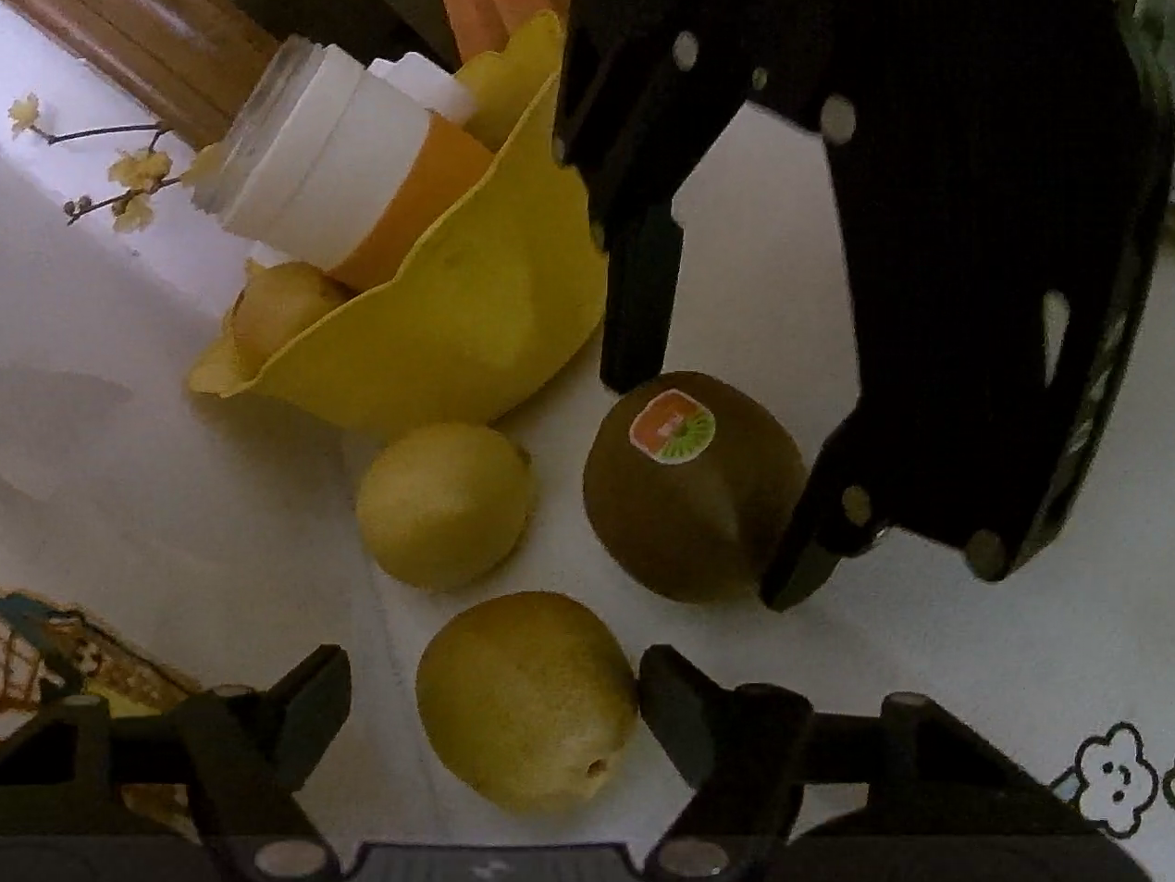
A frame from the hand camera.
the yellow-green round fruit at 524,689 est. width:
4.8 cm
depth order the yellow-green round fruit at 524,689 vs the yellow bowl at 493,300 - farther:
the yellow bowl
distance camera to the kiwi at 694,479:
15.1 cm
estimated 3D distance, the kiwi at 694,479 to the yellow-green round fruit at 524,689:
6.0 cm
